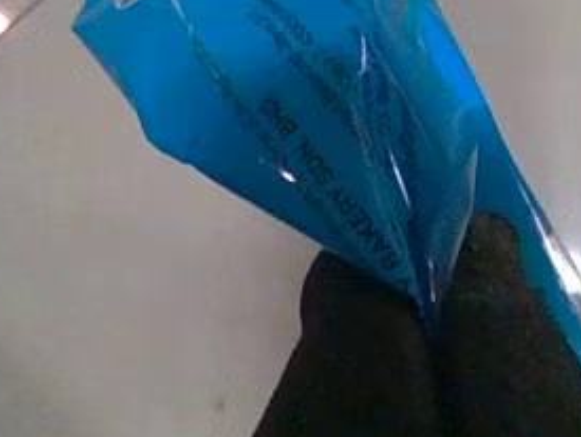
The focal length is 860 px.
Operator: Tell me the distance between the spot at pixel (438, 313) and the blue wrapper at (275, 53).
Robot: 33 mm
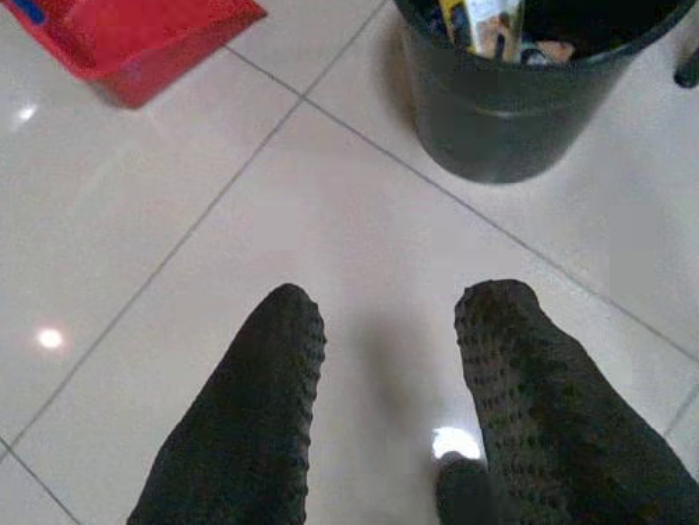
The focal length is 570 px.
Operator: Tell me the distance between the spot at pixel (416, 467) and the tiled floor at (176, 245).
Robot: 380 mm
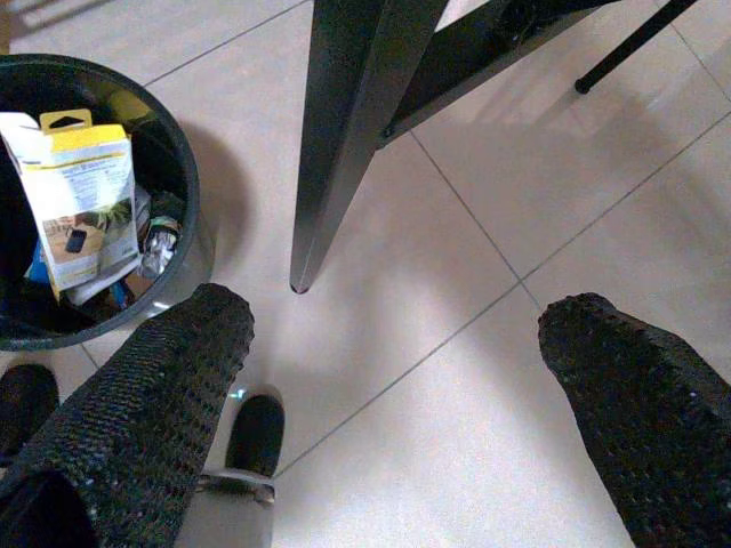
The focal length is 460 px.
Operator: Tell me the distance between the spot at pixel (602, 311) and the spot at pixel (568, 311).
Robot: 8 mm
